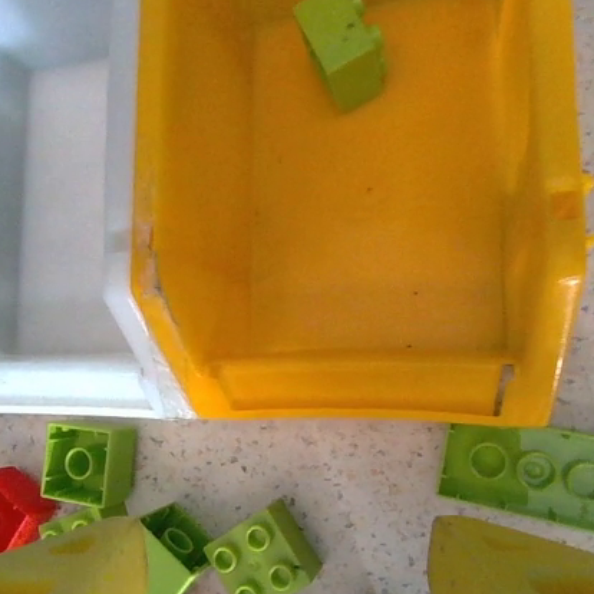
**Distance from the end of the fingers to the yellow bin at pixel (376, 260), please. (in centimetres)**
14.8 centimetres

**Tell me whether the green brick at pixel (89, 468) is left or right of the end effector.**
left

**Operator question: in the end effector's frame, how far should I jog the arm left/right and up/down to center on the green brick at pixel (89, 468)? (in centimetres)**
left: 7.9 centimetres, then down: 7.9 centimetres

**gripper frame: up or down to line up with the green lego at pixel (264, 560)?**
down

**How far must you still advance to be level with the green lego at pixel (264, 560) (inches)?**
3.2 inches

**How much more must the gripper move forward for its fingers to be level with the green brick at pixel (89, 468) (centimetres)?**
11.5 centimetres

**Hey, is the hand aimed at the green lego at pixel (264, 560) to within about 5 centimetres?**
no

